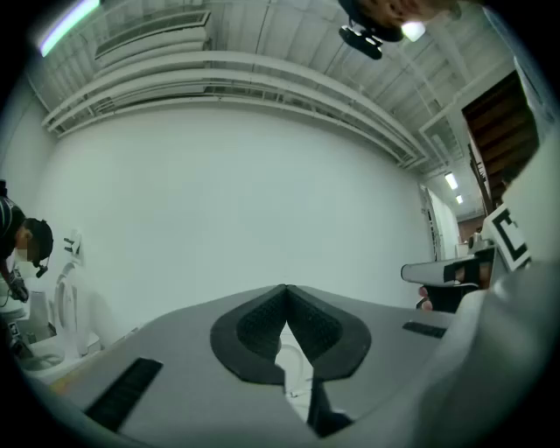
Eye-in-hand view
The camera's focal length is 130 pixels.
**Question:** Where along the depth axis is the surface at (237, 244), counting from the camera?
**Answer:** 753mm

**Question:** Let me check the distance from the surface at (366, 226) to the surface at (250, 105).
**Answer:** 1647mm

**Question:** Along the viewing direction, how far away is the surface at (319, 104)?
**Answer:** 1090mm

**Question:** i need the depth for the surface at (250, 105)
**Answer:** 1082mm

**Question:** At what distance from the camera does the surface at (366, 226) appear?
**Answer:** 1076mm

**Question:** How far away does the surface at (362, 152) sit from the point where this was shot?
**Answer:** 1384mm

**Question:** whats closer to the camera the surface at (378, 197) or the surface at (219, 222)
**Answer:** the surface at (219, 222)

**Question:** Can you estimate how far the surface at (362, 152) is from the surface at (378, 197)?
**Answer:** 616mm

